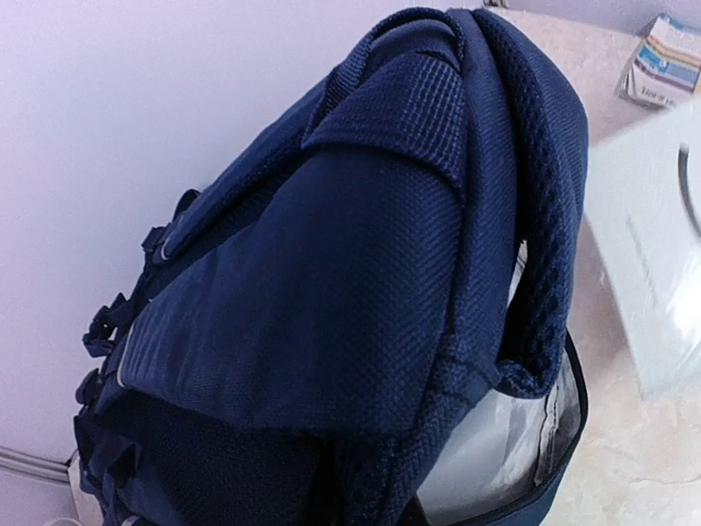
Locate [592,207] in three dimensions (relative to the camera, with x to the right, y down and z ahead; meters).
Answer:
(0.128, -0.030, 0.178)

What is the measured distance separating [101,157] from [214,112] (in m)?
0.148

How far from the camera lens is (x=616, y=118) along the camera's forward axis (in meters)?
0.340

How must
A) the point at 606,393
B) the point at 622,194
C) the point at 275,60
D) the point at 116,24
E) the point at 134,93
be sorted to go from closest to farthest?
1. the point at 622,194
2. the point at 606,393
3. the point at 116,24
4. the point at 134,93
5. the point at 275,60

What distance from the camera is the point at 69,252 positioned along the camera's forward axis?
0.396 m

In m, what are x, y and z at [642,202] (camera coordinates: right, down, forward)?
(0.153, -0.032, 0.162)

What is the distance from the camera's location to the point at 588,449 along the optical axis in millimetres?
226

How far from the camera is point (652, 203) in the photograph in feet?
0.523

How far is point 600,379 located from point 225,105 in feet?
1.601

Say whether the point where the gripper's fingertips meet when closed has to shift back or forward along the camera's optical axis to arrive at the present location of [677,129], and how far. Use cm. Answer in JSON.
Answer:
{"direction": "forward", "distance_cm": 5.5}

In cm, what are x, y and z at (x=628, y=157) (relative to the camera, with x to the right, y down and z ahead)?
(14.8, -5.7, 16.5)

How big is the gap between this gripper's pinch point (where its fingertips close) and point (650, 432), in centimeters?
25.8

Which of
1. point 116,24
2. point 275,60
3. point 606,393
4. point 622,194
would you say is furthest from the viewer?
point 275,60

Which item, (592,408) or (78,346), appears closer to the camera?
(592,408)

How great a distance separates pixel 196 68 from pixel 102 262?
271 millimetres

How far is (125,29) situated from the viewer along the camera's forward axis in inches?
12.44

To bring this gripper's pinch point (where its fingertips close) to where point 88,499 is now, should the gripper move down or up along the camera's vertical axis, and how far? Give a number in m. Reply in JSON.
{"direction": "down", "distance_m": 0.324}

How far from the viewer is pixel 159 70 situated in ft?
1.197

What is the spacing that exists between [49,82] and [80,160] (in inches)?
3.94

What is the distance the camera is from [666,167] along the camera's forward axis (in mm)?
154

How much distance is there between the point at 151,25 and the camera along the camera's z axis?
0.331 meters

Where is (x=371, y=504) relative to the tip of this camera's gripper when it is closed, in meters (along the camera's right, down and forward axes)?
(0.002, -0.008, -0.034)

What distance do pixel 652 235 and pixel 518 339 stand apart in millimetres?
151

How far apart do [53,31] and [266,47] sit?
0.262m

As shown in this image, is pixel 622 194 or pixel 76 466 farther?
pixel 76 466

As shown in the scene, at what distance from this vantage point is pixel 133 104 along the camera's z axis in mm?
367
